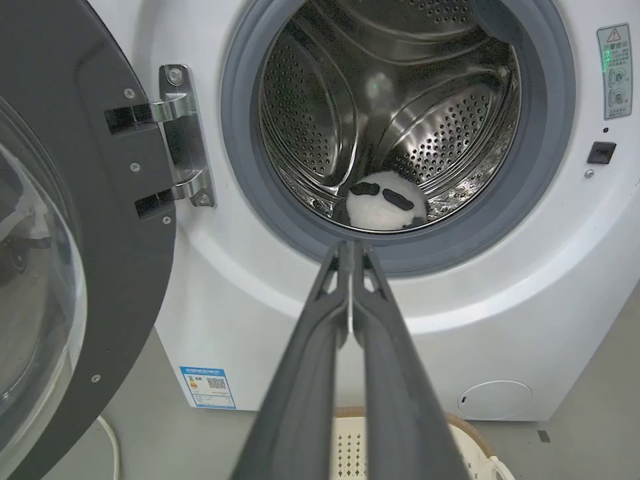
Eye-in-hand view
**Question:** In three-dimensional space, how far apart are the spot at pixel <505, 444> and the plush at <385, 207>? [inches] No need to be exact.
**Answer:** Around 18 inches

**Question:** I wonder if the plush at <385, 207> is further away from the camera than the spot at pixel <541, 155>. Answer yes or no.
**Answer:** Yes

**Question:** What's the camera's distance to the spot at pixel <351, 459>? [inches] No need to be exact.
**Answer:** Around 18 inches

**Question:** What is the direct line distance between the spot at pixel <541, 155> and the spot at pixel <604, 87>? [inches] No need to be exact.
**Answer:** Around 3 inches

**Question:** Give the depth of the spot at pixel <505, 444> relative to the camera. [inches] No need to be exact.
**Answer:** Around 20 inches

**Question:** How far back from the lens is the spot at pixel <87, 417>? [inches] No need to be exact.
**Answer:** Around 13 inches

